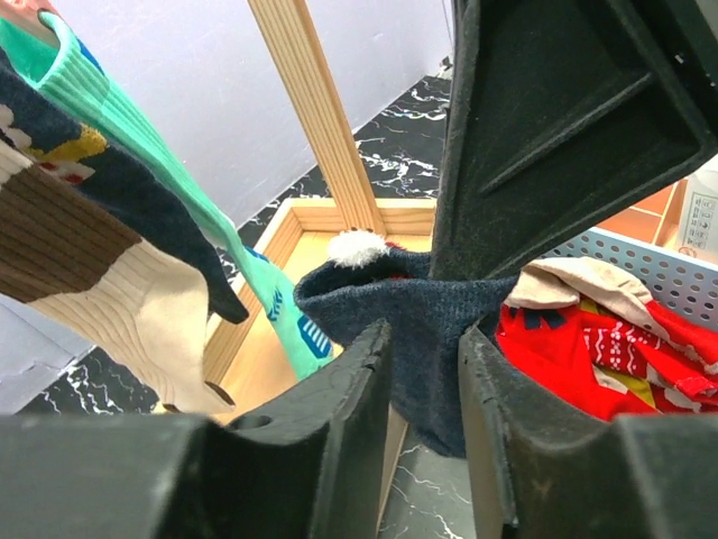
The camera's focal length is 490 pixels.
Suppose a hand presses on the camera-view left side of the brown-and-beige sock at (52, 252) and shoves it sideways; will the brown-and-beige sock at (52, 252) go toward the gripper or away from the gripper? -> toward the gripper
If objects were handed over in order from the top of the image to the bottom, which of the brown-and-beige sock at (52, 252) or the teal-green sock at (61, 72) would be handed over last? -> the brown-and-beige sock
